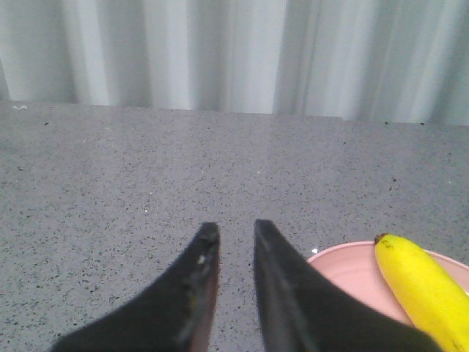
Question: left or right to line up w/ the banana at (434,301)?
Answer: right

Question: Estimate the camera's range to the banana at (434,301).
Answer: 25 centimetres

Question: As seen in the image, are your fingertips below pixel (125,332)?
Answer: no

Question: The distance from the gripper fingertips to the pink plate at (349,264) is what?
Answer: 24 centimetres

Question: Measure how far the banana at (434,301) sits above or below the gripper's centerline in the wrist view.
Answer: 11 centimetres down

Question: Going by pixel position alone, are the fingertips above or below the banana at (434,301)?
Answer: above

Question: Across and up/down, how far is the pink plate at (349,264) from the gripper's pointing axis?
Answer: 10 centimetres right; 13 centimetres down

